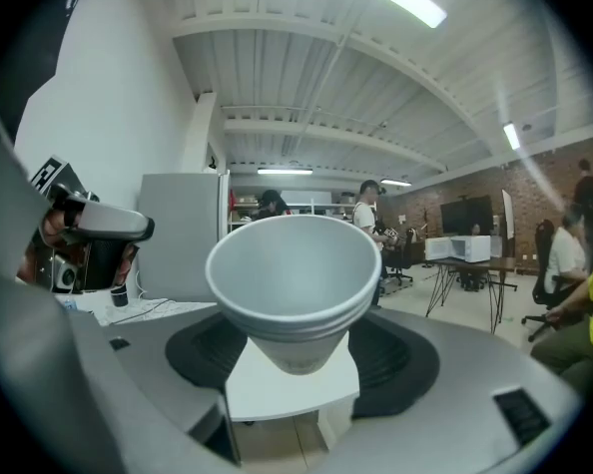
Depth estimate for the surface at (319, 106), please. Its depth is about 5.5 feet.
How far away from the viewer does the surface at (420, 138) sit? Around 6.8 feet.
If I'm looking through this camera, how far away is the surface at (258, 165)? Close to 11.2 feet.
Say the depth of the surface at (249, 209). Depth: 11.1 feet.
